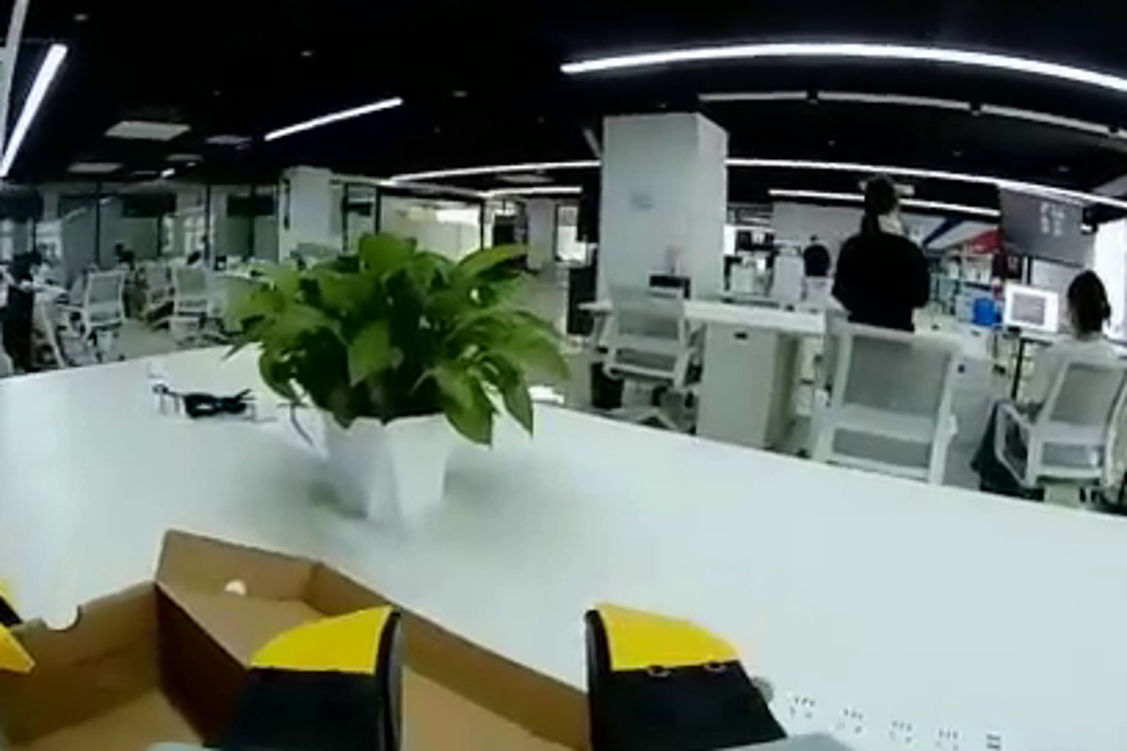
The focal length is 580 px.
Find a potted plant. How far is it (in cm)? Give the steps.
Pixel: (443, 332)
Opposite edges: (322, 410), (524, 279)
Apparent size = sqrt((524 - 322)**2 + (410 - 279)**2) = 241 px
Physical size ~ 26.7 cm
Distance = focal length * physical size / apparent size = 580 * 26.7 / 241 = 64.3 cm
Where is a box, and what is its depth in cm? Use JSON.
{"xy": [147, 669], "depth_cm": 31.0}
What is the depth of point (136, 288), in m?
5.44
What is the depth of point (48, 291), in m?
4.29
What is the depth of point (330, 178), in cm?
557.2
